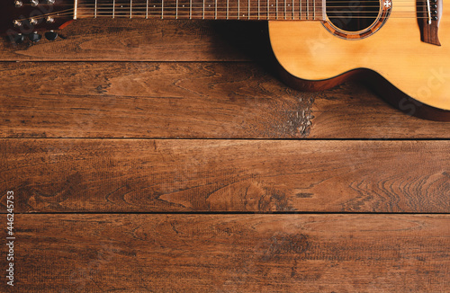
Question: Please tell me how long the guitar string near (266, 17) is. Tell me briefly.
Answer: Roughly 71.5 cm at its longest.

